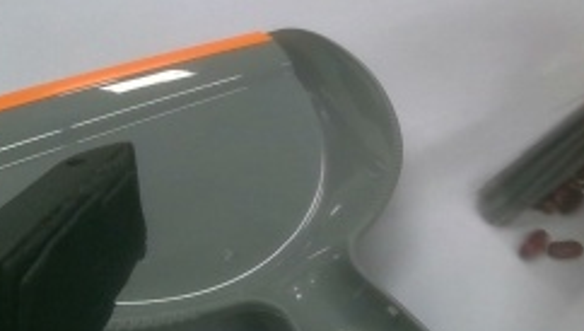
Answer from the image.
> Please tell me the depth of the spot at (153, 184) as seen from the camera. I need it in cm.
19.8 cm
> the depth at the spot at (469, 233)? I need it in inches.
7.9 in
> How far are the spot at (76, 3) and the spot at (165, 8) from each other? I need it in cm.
4.7 cm
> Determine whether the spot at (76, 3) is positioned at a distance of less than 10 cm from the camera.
No
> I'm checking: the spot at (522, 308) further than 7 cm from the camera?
Yes
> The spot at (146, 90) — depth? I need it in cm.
23.2 cm
